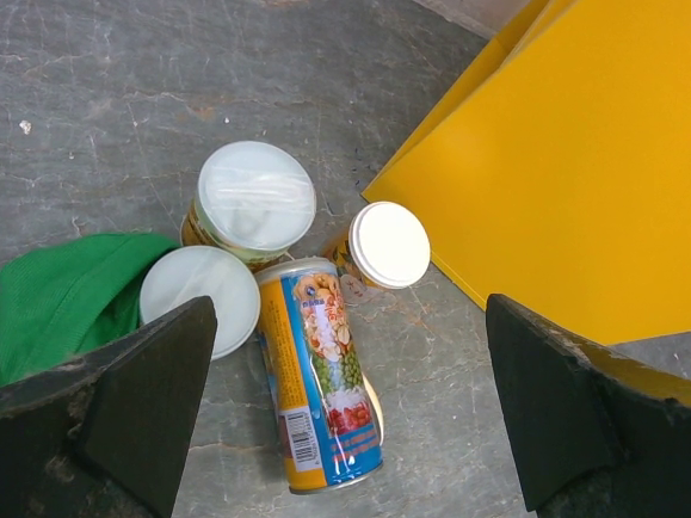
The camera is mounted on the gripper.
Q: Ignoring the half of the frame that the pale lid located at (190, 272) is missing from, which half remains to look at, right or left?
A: left
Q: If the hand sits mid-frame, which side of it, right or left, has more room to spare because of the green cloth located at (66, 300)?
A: right
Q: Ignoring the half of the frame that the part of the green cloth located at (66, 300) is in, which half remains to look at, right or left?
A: right
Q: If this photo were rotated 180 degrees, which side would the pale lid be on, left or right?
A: right
